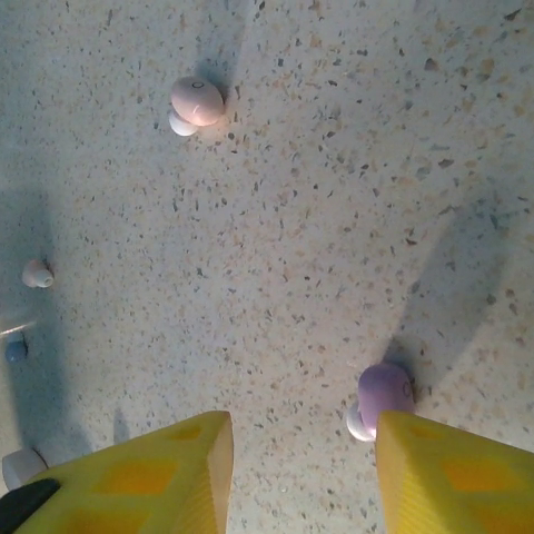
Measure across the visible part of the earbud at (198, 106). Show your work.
Actual span ≈ 1.9 cm
Endpoints: (172, 106), (224, 106)
Span in pixels = 224 - 172 = 52 px
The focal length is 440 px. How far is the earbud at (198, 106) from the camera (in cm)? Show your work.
Depth = focal length × actual span / span in pixels = 440 × 1.9 / 52 = 16.1 cm
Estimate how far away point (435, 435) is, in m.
0.08
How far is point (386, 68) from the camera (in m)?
0.12
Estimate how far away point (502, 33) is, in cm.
9.6
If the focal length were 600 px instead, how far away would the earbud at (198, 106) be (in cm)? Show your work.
Depth = focal length × actual span / span in pixels = 600 × 1.9 / 52 = 21.9 cm
